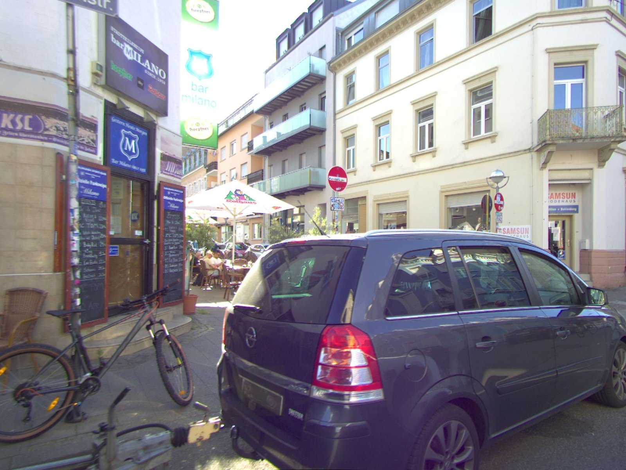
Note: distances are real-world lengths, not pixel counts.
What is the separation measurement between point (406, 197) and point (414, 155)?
194 centimetres

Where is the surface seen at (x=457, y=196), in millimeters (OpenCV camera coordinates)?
(6229, -1550, 16102)

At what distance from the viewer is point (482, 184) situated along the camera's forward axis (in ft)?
48.9

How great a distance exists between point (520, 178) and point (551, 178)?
0.97m

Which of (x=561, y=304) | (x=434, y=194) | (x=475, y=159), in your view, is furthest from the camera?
(x=434, y=194)

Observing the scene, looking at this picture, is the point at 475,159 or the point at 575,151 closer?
the point at 575,151

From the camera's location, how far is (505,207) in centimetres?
1406

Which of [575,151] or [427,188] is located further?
[427,188]

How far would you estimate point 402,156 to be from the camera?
18658mm

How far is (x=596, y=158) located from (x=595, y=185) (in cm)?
86

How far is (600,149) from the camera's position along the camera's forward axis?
12350 millimetres

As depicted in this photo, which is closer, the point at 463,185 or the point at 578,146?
the point at 578,146

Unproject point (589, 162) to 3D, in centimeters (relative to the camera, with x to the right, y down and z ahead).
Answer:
(947, -237, 1283)

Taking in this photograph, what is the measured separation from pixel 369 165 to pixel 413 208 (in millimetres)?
4021

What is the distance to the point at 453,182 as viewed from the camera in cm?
1602

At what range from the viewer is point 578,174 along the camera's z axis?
13.0 m

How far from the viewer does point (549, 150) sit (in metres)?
13.1

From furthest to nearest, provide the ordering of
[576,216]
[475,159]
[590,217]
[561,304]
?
[475,159] → [576,216] → [590,217] → [561,304]

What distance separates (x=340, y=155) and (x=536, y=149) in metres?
11.6

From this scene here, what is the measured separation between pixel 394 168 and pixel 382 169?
891mm

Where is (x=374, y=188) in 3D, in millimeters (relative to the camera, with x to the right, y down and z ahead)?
(3392, -2322, 20306)

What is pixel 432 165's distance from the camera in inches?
667

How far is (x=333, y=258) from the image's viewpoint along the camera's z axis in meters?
2.14
